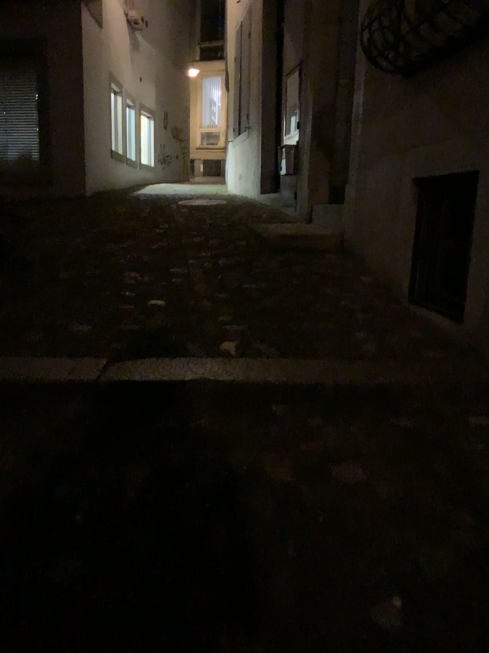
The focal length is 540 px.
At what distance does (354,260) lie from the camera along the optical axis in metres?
4.17

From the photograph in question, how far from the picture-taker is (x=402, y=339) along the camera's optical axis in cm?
274

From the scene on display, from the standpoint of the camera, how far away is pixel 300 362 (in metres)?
2.36

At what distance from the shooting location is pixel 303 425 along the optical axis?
205cm

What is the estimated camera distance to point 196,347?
252cm

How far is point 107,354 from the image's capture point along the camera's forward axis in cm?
239

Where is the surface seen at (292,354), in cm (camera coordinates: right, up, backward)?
(23, -16, -249)

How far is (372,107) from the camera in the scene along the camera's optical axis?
3.75m

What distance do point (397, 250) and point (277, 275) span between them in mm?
810

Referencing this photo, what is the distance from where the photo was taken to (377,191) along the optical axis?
3.71 m

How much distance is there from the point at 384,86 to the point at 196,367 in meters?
2.43

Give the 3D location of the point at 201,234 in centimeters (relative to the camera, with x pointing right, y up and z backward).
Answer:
(-38, 76, -485)

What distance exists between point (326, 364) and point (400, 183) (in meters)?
1.55

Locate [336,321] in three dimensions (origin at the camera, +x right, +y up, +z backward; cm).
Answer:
(51, -1, -294)

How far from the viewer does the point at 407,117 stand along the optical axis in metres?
3.22
